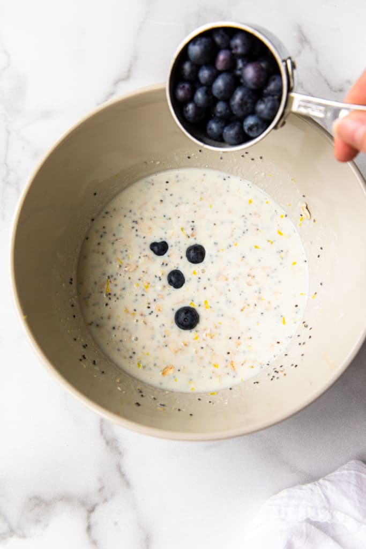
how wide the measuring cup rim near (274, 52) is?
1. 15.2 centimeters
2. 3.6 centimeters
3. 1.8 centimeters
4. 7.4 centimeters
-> 4
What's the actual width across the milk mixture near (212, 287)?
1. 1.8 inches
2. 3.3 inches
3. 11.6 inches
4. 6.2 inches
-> 4
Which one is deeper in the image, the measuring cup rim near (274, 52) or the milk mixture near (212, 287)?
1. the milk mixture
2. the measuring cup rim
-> 1
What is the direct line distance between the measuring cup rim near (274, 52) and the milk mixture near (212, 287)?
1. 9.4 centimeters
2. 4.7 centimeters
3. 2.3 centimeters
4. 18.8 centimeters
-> 4
